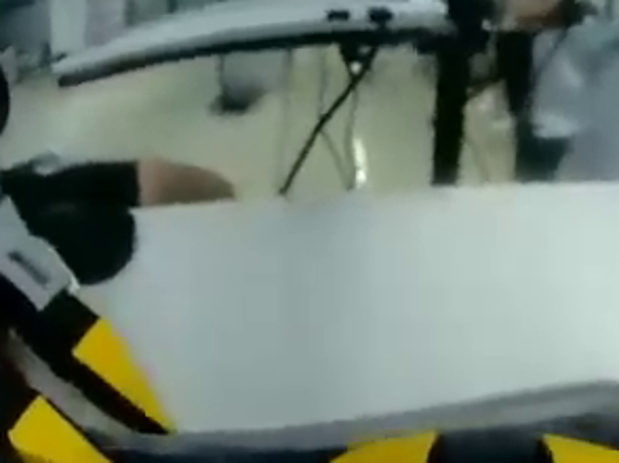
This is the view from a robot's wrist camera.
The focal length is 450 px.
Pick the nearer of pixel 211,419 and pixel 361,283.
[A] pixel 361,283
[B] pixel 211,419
[B]
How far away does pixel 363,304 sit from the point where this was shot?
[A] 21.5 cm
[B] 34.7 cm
[A]
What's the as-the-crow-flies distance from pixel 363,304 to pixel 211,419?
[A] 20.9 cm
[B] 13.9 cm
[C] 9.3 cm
[C]
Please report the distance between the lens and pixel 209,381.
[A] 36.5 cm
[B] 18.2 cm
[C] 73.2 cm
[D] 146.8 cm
[B]
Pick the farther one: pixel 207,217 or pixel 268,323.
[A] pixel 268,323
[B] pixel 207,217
[B]
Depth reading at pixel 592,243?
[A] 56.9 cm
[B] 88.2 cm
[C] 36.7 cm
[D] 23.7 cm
[D]
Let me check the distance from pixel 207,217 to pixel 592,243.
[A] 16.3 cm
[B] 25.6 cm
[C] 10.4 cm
[B]
